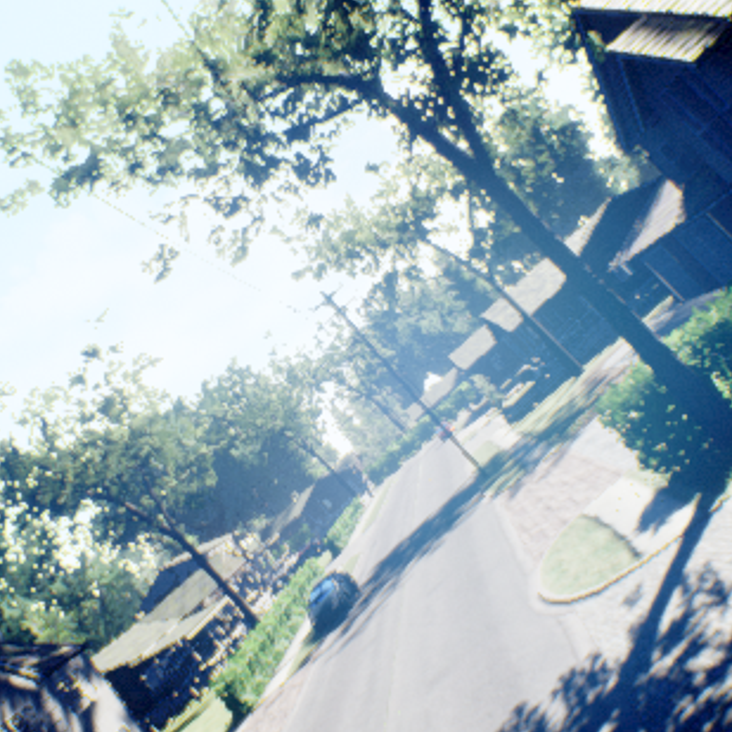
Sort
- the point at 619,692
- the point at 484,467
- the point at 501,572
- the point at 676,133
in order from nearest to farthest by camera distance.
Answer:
the point at 619,692
the point at 501,572
the point at 676,133
the point at 484,467

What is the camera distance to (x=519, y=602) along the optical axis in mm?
17192

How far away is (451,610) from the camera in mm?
20973

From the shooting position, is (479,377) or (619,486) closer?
(619,486)

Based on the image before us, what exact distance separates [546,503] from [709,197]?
11.7 meters

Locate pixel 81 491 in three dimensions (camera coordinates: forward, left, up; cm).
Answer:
(4335, 1669, -730)

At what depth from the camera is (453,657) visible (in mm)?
17361

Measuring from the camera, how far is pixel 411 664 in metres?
19.3

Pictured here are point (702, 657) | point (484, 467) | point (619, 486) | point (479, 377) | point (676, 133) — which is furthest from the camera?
point (479, 377)

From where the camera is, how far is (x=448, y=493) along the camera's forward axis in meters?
42.8

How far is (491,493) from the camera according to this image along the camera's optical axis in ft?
104

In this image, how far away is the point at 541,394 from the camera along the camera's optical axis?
51.4 metres

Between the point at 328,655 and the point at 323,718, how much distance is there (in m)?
7.43

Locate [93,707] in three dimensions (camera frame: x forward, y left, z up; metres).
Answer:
(38.45, 14.09, -17.47)

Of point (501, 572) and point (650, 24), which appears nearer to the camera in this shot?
point (501, 572)

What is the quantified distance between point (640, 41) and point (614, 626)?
657 inches

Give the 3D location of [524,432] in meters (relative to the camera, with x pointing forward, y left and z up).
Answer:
(41.15, -8.30, -3.50)

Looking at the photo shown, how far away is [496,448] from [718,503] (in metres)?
29.8

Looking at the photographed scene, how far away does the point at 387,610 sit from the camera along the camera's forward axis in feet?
90.4

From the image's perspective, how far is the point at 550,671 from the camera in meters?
12.9

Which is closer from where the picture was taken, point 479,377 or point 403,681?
point 403,681

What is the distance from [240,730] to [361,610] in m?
6.53

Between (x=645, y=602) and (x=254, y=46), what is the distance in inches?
547
